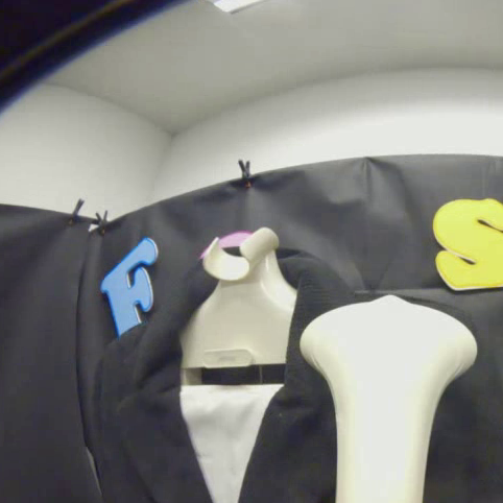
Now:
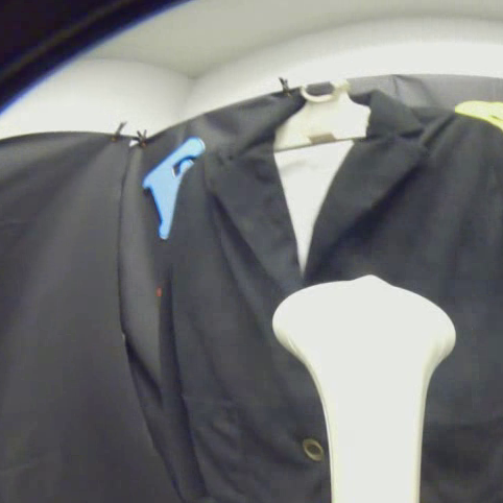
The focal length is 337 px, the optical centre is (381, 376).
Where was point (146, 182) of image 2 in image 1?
[103, 285]
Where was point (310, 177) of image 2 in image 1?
[219, 435]
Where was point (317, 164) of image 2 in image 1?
[226, 414]
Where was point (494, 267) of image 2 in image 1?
out of view
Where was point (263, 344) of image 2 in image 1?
out of view
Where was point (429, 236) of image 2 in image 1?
out of view
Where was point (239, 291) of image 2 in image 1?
out of view
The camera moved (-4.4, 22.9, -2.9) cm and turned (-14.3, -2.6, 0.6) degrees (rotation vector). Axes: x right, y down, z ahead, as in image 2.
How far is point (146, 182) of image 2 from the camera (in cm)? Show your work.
Match in image 1: (103, 285)
Lens distortion: too large to triangulate
Depth ~ 66.4 cm
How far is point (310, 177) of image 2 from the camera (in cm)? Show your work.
Match in image 1: (219, 435)
Lens distortion: too large to triangulate
Depth ~ 28.5 cm
